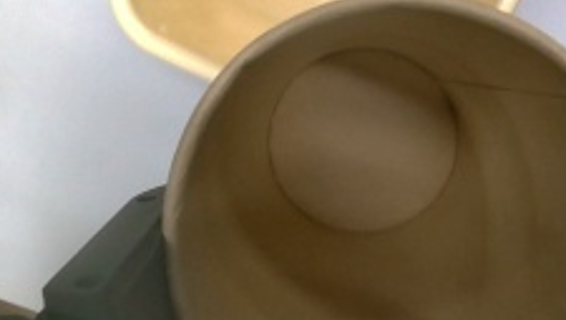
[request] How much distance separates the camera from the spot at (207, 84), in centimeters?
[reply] Estimated at 38.5cm.
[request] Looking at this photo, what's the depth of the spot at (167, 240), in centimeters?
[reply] It's roughly 7.7cm from the lens.
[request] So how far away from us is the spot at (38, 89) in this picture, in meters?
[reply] Estimated at 0.393m.
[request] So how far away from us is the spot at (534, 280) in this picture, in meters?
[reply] 0.086m, roughly.
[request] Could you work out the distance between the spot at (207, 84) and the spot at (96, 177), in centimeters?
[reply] approx 10.6cm
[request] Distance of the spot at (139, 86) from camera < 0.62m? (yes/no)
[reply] Yes.
